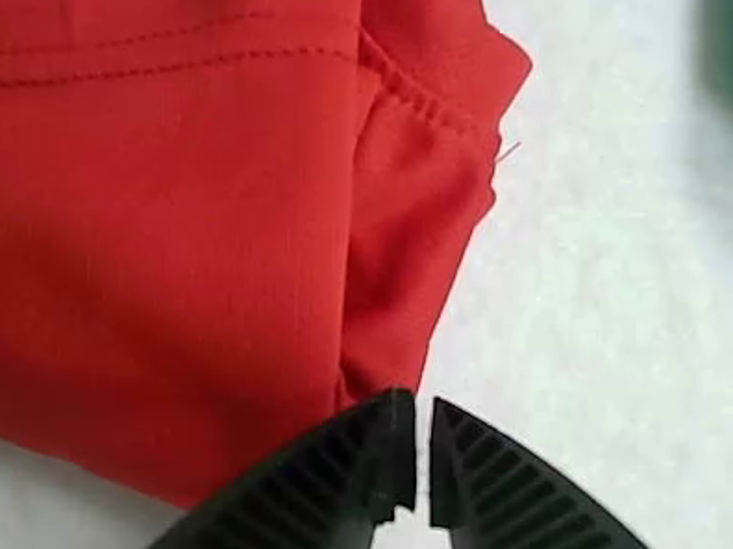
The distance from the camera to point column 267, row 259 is 4.8 inches.
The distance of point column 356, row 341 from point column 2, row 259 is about 2.0 inches.
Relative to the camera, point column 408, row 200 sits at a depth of 5.5 inches.
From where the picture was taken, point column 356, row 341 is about 5.3 inches away.
